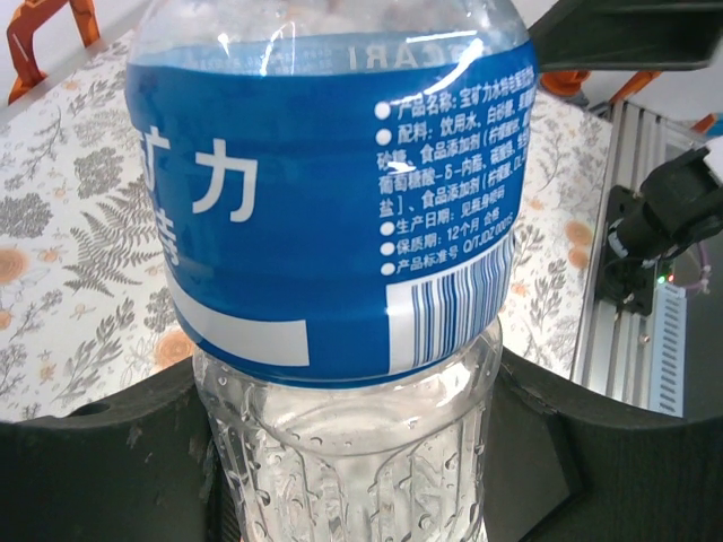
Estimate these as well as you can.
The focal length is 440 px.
The estimated depth of pixel (318, 73) from the camera is 5.0 centimeters.
Pixel (122, 334) has a depth from the camera of 42.0 centimeters.
Comparing pixel (646, 242) with pixel (568, 113), the nearer to the camera is pixel (646, 242).
